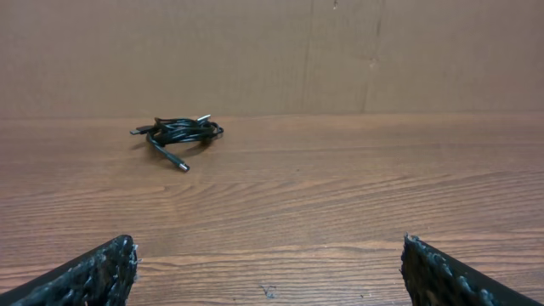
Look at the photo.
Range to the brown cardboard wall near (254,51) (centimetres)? It's about 55.4 cm away.
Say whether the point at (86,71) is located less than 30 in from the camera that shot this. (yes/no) yes
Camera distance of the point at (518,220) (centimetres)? Maybe 35.0 cm.
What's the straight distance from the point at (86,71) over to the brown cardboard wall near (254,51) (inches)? Around 13.0 in, point to point.
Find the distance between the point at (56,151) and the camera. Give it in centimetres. Estimated at 46.1 cm.
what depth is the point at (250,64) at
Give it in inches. I'd estimate 22.2 in.
